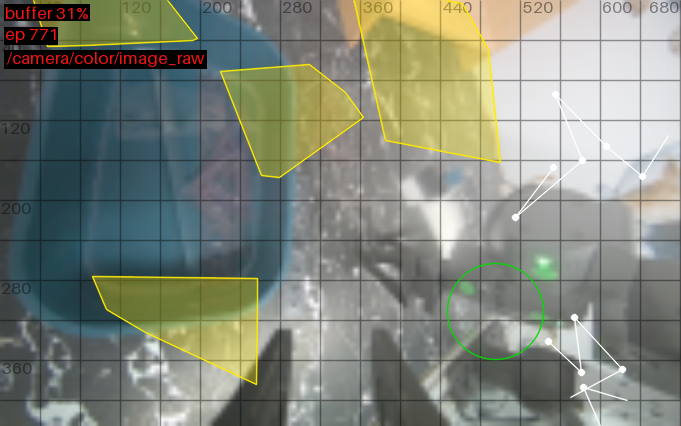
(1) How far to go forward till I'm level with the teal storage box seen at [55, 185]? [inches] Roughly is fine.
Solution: 3
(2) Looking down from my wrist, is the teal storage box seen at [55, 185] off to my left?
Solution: yes
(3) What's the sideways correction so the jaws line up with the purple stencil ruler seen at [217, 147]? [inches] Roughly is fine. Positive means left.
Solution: 5
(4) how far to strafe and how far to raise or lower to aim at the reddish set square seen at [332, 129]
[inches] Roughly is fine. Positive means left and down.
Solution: [0, -1]
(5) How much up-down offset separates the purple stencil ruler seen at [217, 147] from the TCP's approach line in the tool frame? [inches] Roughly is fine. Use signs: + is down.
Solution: -1
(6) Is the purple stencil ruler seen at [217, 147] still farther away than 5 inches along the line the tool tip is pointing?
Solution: yes
